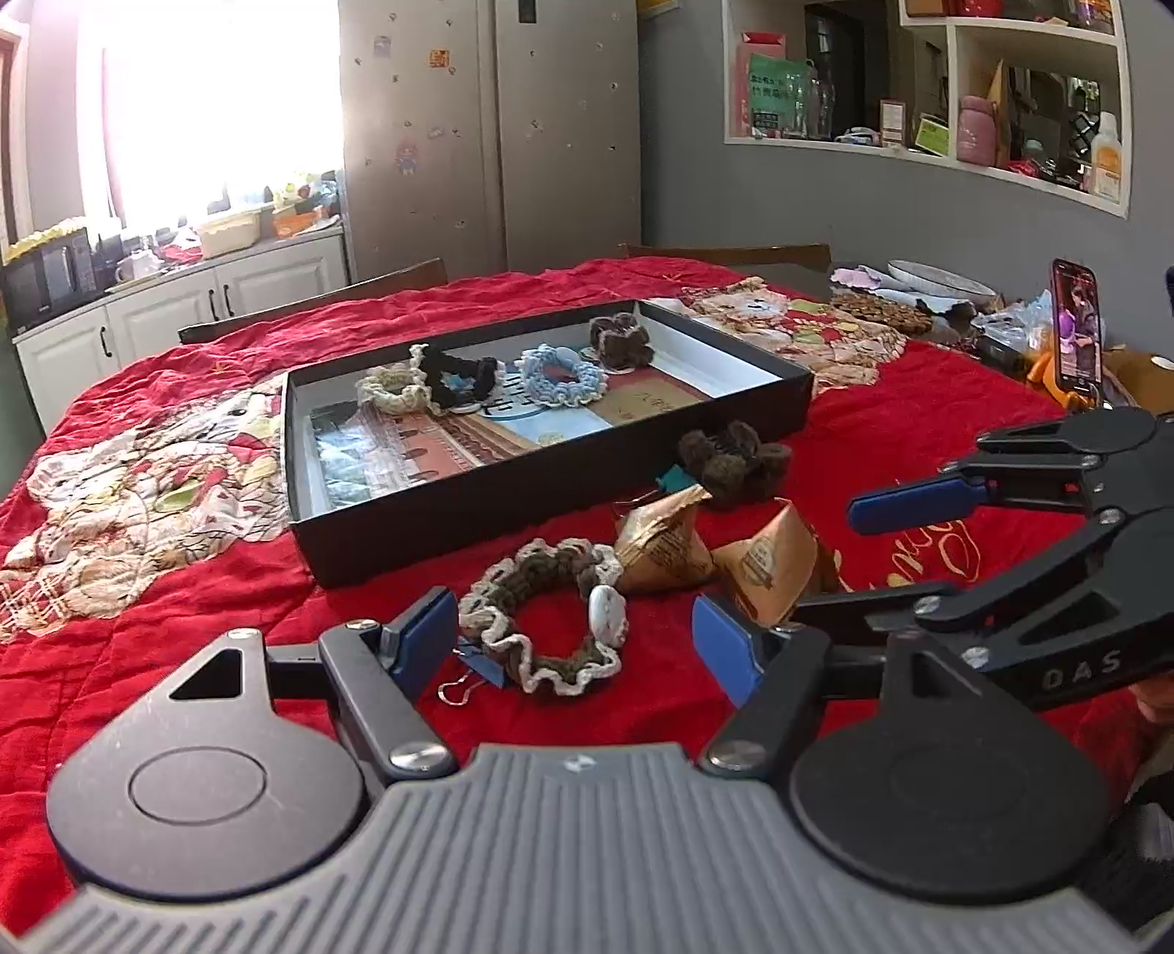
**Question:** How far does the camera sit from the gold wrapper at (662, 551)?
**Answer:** 21.7 cm

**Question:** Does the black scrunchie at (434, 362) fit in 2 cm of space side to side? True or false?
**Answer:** false

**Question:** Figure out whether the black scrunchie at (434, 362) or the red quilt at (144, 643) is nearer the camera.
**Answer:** the red quilt

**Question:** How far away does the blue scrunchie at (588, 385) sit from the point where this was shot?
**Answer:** 37.9 cm

